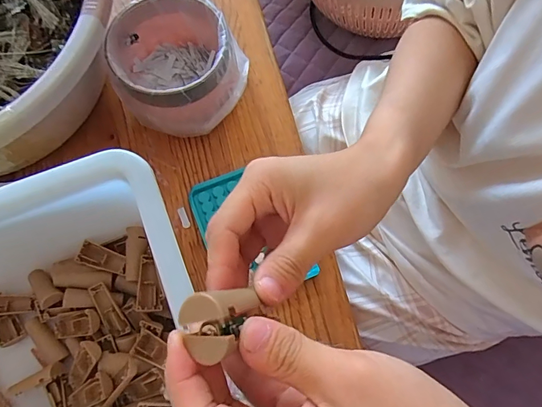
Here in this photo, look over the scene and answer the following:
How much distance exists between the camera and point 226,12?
19.55 inches

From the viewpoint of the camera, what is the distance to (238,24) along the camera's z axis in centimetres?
49.3

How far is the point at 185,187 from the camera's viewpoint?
0.427m

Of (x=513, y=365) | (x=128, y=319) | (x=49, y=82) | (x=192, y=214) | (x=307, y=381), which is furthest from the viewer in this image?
(x=513, y=365)

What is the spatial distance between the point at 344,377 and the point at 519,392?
429 millimetres

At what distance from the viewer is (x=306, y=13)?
2.001 feet

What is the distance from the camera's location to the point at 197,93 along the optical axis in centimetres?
38.3

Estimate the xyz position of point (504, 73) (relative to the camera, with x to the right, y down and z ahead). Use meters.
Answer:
(0.147, -0.082, 0.256)

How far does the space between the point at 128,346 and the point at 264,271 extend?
0.220 m

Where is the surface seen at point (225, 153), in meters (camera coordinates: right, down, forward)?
(-0.049, -0.054, 0.443)

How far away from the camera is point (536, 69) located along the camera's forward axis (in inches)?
9.15

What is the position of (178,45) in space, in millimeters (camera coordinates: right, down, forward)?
(-106, -181, 463)

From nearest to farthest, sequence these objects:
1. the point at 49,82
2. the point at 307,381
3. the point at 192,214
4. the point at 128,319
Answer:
the point at 307,381, the point at 49,82, the point at 128,319, the point at 192,214

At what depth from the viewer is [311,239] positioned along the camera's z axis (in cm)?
19.1

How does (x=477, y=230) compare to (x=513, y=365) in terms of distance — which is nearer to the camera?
(x=477, y=230)

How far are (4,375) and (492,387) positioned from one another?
507 millimetres

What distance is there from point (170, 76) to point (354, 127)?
0.711 ft

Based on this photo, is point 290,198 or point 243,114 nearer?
point 290,198

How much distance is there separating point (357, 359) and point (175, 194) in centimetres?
31.1

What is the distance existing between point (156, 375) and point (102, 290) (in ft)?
0.305

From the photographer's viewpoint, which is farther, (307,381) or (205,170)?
(205,170)

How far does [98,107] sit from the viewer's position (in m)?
0.445

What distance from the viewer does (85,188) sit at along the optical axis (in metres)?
0.310
